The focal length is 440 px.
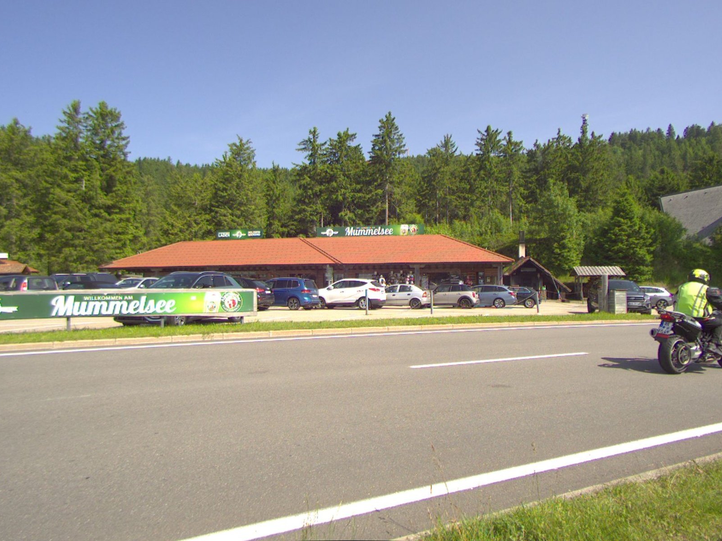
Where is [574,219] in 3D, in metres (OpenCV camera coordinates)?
(20.39, -4.65, 42.78)

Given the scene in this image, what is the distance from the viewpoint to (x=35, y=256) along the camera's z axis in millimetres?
48956

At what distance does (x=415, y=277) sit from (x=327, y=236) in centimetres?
1102

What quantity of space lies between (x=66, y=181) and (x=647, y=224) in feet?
190

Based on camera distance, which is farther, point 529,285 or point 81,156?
point 81,156

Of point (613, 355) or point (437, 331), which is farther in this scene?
point (437, 331)

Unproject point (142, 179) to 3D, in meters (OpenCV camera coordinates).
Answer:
(-36.79, -14.73, 74.29)

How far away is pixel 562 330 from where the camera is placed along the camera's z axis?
11711 mm

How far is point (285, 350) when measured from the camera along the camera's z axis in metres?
7.96

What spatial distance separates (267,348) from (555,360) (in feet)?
16.8

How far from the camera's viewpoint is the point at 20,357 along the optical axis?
22.9ft

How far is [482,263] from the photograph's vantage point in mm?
39828

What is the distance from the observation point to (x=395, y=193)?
78747 millimetres

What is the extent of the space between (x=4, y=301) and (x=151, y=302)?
8.47ft

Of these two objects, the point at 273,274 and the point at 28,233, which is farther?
the point at 28,233

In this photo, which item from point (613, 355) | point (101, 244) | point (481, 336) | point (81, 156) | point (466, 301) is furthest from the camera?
point (81, 156)

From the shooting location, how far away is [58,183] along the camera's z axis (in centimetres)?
4597

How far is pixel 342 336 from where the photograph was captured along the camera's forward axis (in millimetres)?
9838

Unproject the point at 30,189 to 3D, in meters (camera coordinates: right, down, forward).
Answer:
(-36.86, -8.66, 48.93)

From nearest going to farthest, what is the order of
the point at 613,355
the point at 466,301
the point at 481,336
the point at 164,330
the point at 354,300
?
the point at 613,355 → the point at 164,330 → the point at 481,336 → the point at 354,300 → the point at 466,301

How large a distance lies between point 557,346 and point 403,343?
3078mm

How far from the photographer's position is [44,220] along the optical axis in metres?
47.9

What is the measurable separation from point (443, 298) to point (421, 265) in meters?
15.0
